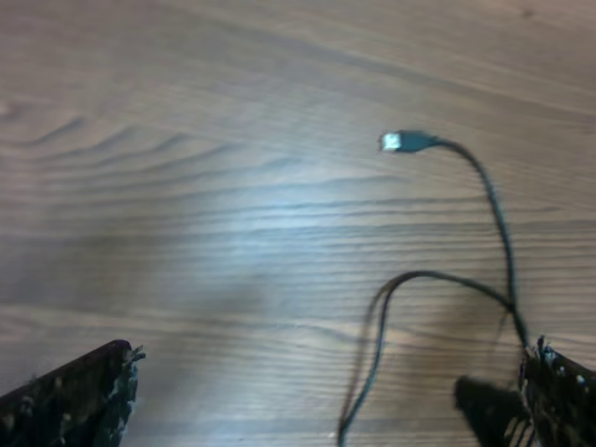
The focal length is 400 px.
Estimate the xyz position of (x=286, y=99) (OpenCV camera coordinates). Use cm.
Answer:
(-0.8, -9.3, 30.6)

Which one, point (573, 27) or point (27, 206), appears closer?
point (27, 206)

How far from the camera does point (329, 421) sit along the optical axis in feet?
0.977

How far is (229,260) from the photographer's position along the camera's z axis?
28.9 cm

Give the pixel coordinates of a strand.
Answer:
[375,361]

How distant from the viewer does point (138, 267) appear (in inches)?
10.85

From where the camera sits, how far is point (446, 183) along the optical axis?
334 mm

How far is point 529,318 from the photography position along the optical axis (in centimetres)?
34.5

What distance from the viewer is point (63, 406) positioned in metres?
0.075

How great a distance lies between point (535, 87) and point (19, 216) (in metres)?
0.428

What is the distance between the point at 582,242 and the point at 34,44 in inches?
18.58

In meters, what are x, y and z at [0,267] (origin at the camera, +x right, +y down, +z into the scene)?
(-0.177, 0.026, 0.258)

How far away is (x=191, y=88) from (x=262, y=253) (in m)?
0.126

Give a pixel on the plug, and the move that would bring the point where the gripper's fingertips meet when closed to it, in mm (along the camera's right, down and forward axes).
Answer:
(405, 142), offset (81, -101, 232)

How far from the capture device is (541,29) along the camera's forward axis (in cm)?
37.0

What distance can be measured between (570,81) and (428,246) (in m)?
0.234

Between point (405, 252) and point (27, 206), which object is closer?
point (27, 206)

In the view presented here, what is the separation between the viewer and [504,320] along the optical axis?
339 mm

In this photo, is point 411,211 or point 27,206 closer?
point 27,206
